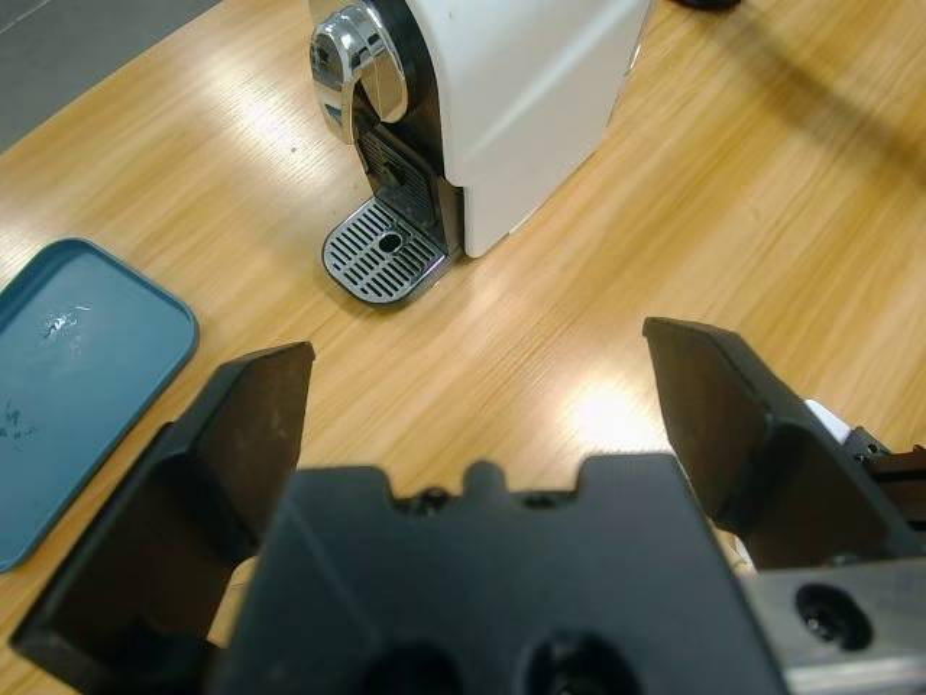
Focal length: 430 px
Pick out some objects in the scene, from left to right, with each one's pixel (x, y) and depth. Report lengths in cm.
- blue tray: [87, 342], 33.7 cm
- white coffee machine: [462, 118], 21.8 cm

